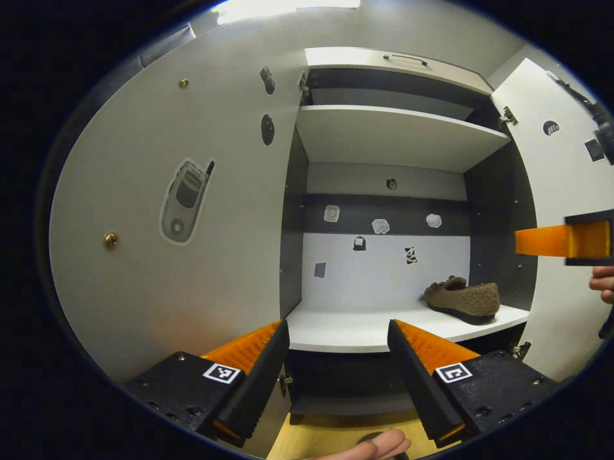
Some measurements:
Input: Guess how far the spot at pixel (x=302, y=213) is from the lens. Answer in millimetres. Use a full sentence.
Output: In camera coordinates, the spot at pixel (x=302, y=213) has a depth of 518 millimetres.
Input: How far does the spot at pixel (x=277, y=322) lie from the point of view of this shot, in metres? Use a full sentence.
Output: The spot at pixel (x=277, y=322) appears at a camera distance of 0.149 metres.
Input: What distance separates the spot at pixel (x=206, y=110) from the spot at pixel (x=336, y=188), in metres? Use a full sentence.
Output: Between the spot at pixel (x=206, y=110) and the spot at pixel (x=336, y=188), the distance is 0.473 metres.
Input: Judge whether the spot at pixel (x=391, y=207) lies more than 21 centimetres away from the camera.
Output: yes
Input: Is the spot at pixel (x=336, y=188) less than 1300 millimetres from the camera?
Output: yes
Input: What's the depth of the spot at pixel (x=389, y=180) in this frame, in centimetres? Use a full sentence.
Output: The spot at pixel (x=389, y=180) is at a depth of 51.7 centimetres.
